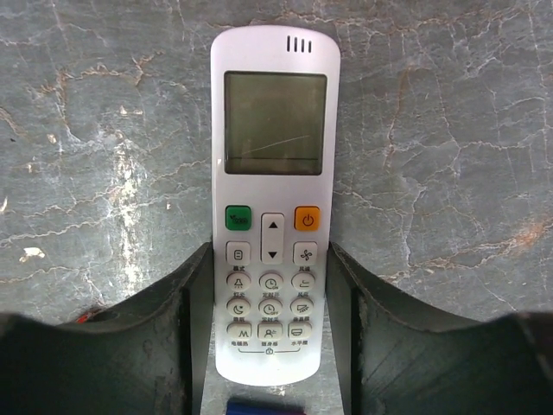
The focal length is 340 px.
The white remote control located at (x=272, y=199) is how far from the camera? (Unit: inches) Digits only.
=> 5.1
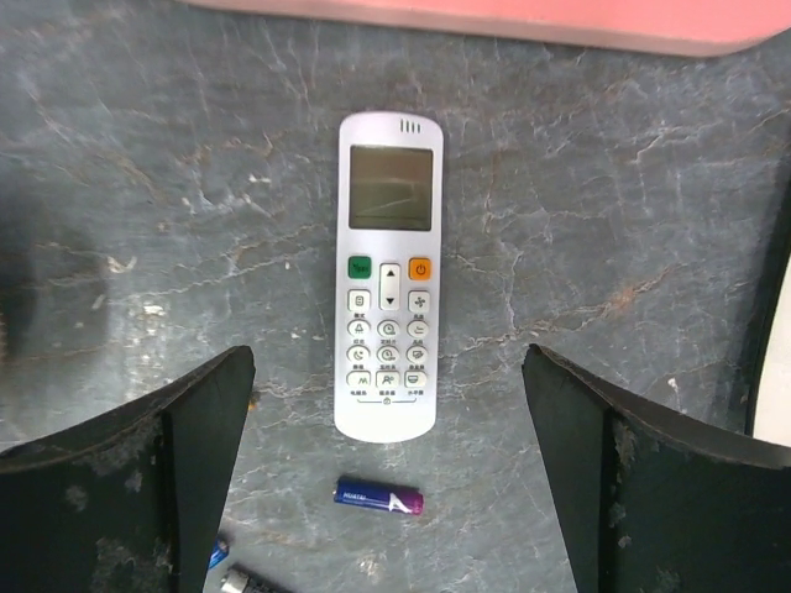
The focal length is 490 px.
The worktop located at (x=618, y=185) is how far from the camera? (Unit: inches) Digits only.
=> 9.8
